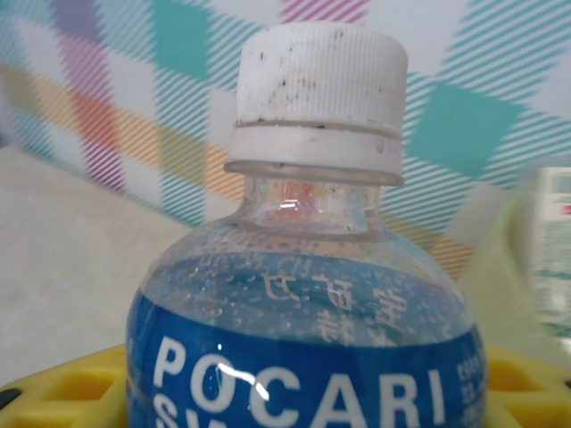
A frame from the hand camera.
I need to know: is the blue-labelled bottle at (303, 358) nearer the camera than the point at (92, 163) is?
yes
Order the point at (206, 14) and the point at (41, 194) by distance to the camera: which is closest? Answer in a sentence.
The point at (206, 14) is in front.
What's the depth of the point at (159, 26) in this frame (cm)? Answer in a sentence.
That's 44.1cm.
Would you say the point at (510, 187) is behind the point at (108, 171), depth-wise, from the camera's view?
no
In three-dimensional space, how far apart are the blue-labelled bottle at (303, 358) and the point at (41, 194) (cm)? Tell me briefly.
Best guess: 70.2cm.
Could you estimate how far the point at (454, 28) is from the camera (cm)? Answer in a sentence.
The camera is 32.0cm from the point at (454, 28).
